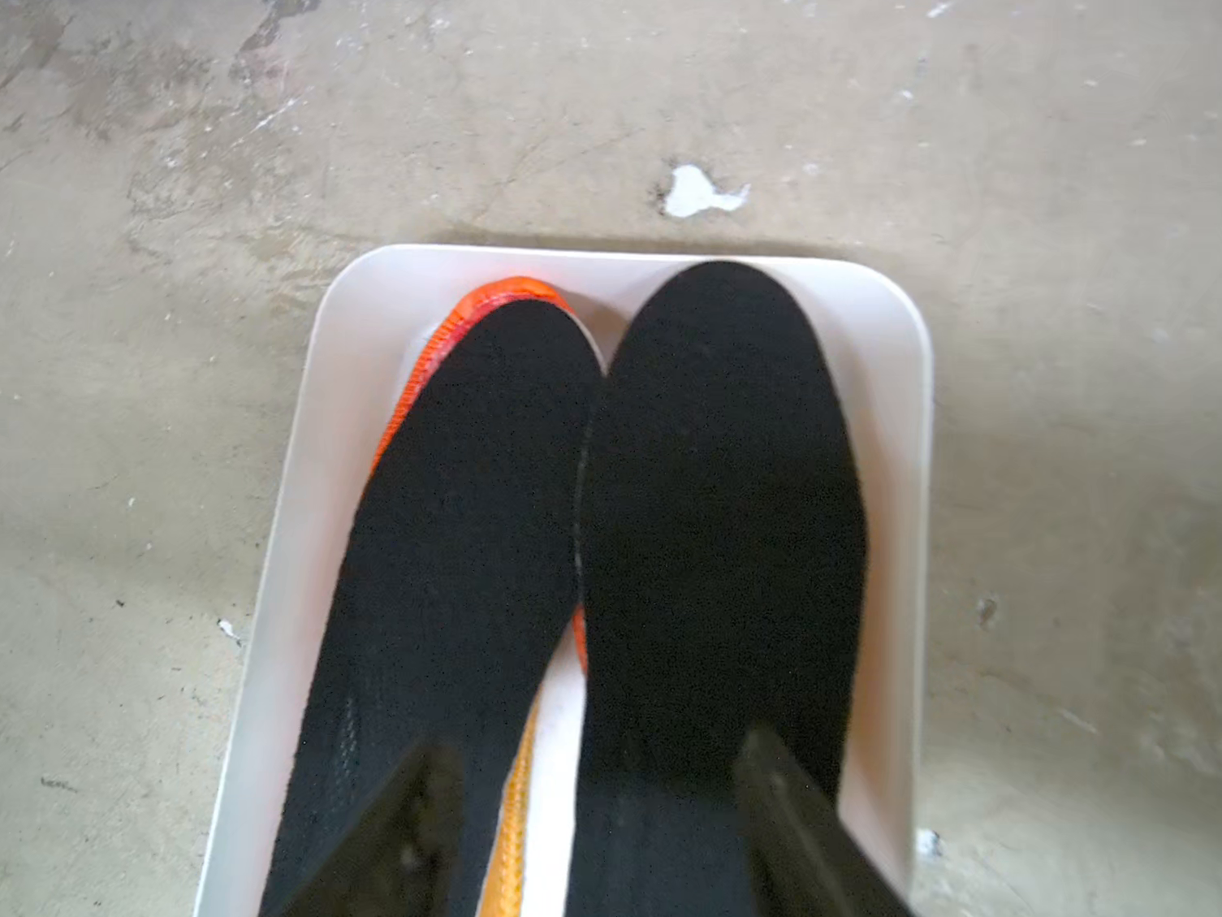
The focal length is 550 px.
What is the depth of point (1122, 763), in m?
0.16
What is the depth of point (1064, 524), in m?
0.17
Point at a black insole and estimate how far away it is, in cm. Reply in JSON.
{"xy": [720, 508], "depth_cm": 15.4}
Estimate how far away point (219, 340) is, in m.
0.23
